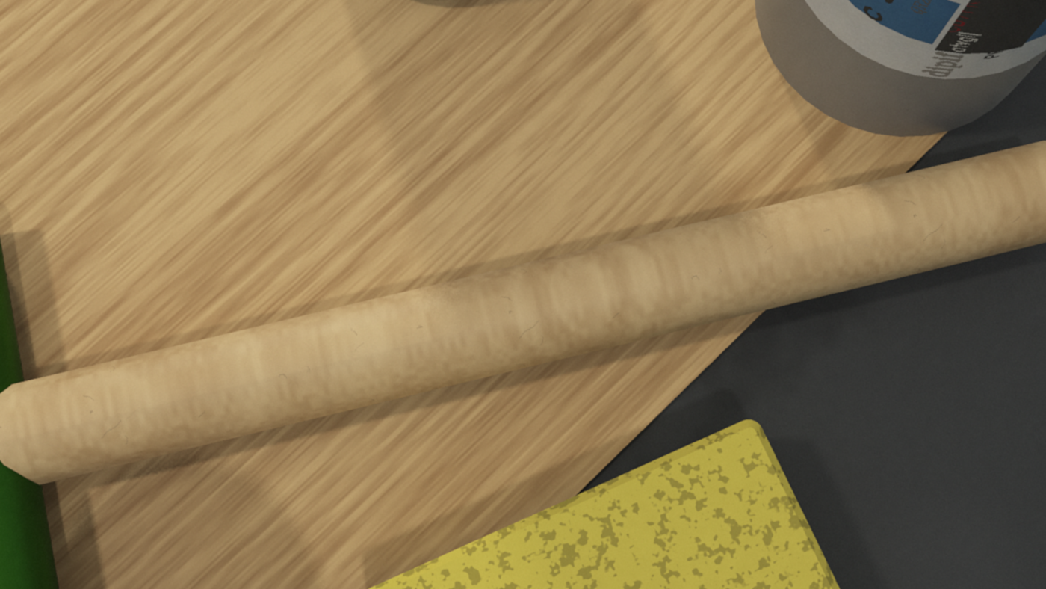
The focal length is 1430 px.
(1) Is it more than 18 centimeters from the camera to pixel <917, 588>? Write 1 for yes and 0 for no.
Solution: 1
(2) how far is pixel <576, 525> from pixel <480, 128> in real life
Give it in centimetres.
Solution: The distance of pixel <480, 128> from pixel <576, 525> is about 11.1 centimeters.
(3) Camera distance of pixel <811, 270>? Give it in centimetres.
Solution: The photo places pixel <811, 270> at a depth of 33.9 centimeters.
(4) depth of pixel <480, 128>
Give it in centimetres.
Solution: Pixel <480, 128> lies at roughly 37.2 centimeters from the camera.
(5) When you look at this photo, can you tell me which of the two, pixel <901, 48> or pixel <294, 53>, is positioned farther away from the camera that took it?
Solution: Checking pixel <901, 48> against pixel <294, 53>, the farther from the camera turns out to be pixel <294, 53>.
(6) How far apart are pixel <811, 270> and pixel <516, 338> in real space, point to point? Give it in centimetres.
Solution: Measured point to point, pixel <811, 270> and pixel <516, 338> are 7.2 centimeters apart.
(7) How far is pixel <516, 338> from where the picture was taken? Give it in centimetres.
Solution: Pixel <516, 338> is at a depth of 33.5 centimeters.
